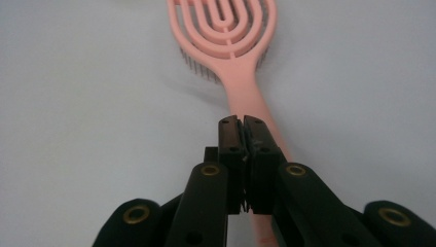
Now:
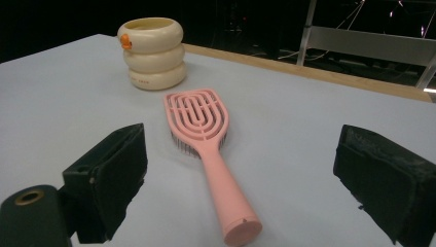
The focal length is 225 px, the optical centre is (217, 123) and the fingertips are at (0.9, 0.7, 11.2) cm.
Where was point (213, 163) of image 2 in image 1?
[243, 97]
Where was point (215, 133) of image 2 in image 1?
[251, 45]
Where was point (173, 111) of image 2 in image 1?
[179, 4]
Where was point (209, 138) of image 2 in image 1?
[240, 55]
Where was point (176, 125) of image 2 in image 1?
[185, 31]
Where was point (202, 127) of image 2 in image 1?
[228, 33]
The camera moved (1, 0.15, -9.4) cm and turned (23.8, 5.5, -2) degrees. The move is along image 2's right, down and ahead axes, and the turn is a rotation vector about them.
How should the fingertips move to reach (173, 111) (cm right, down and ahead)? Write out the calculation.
Match in image 1: (179, 4)
Lens distortion: small
With the camera's turn undone = (179, 4) rotated by (-23.8, -5.5, 2) degrees = (164, 104)
Disparity in x = 164 − 173 = -9 px, too small to triangulate
Depth by eye ≈ 27.5 cm
Right of the camera = (x − centre x) × depth / focal length = (173 − 217) × 27.5 / 225 = -5.4 cm
Down from the camera = (y − centre y) × depth / focal length = (111 − 123) × 27.5 / 225 = -1.5 cm
From the fingertips = (right, down, depth) − fingertips = (-5.4, -1.5, 27.5) − (0.9, 0.7, 11.2) = (-6.3, -2.2, 16.3) cm
Between the fingers? no
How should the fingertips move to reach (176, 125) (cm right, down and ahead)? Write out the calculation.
Match in image 1: (185, 31)
Lens distortion: small
With the camera's turn undone = (185, 31) rotated by (-23.8, -5.5, 2) degrees = (167, 127)
Disparity in x = 167 − 176 = -9 px, too small to triangulate
Depth by eye ≈ 25.7 cm
Right of the camera = (x − centre x) × depth / focal length = (176 − 217) × 25.7 / 225 = -4.7 cm
Down from the camera = (y − centre y) × depth / focal length = (125 − 123) × 25.7 / 225 = 0.2 cm
From the fingertips = (right, down, depth) − fingertips = (-4.7, 0.2, 25.7) − (0.9, 0.7, 11.2) = (-5.6, -0.5, 14.5) cm
Between the fingers? no
